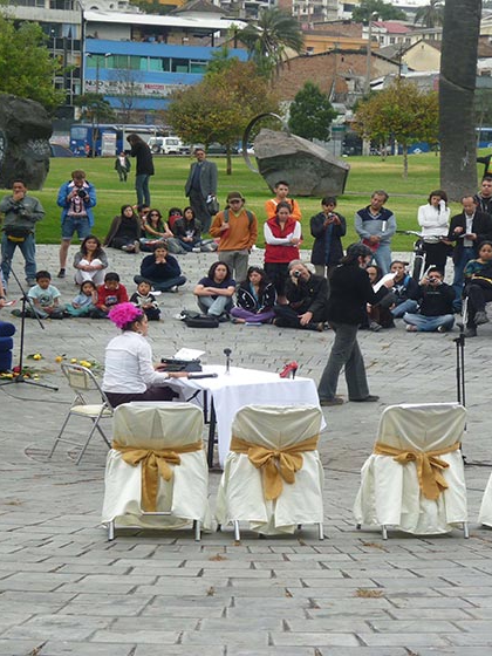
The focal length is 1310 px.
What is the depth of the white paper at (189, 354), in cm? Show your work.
Endpoints: (172, 357), (206, 352)
Real size ≈ 33.1 cm
Size in pixels = √((206 − 172)² + (357 − 352)²) = 34 px
Distance = focal length × real size / size in pixels = 1310 × 33.1 / 34 = 1275.3 cm
